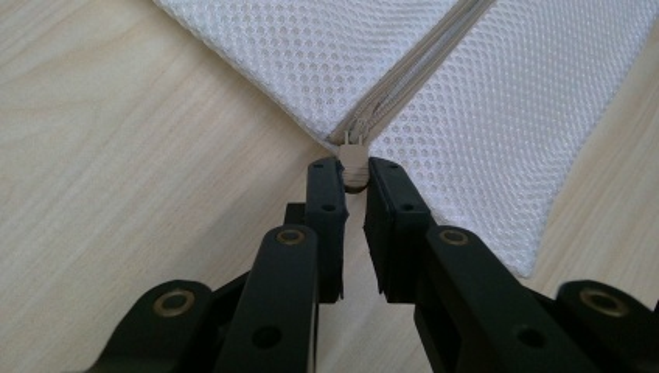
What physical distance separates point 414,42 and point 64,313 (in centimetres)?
16.4

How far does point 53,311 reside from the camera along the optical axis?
10.8 cm

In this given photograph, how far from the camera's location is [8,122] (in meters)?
0.12

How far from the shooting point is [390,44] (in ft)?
0.46

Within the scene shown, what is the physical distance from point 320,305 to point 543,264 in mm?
99

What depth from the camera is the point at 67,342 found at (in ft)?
0.35

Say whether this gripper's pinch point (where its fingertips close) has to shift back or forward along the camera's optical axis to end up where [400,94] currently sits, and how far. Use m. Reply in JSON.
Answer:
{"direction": "forward", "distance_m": 0.024}

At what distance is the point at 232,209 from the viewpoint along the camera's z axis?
12.5 cm

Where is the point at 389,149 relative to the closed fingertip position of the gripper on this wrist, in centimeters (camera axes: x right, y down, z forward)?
(1.3, -1.6, 1.8)

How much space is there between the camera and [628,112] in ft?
0.56

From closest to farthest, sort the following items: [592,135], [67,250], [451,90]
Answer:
1. [67,250]
2. [451,90]
3. [592,135]

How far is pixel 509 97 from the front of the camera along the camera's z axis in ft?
0.50

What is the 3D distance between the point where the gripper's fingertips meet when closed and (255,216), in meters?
0.04

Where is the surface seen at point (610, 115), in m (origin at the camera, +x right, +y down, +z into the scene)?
(0.142, -0.036, 0.169)

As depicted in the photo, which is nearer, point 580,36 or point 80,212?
point 80,212

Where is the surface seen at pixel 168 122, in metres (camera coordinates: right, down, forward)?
(-0.060, -0.024, 0.126)

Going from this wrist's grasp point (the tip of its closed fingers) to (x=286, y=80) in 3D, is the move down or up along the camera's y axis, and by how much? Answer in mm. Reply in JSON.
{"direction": "up", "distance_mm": 40}

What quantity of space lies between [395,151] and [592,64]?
0.416ft

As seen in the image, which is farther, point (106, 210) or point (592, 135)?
point (592, 135)

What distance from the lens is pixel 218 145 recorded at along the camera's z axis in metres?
0.13

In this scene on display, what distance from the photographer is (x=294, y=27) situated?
0.13 metres

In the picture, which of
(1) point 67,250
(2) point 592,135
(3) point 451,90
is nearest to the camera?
(1) point 67,250

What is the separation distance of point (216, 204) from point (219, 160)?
1.6 cm

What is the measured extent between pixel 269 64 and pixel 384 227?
7.4 centimetres

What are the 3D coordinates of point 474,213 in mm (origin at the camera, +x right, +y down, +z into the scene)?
(58, 11, 134)

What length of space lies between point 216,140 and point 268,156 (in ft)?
0.07
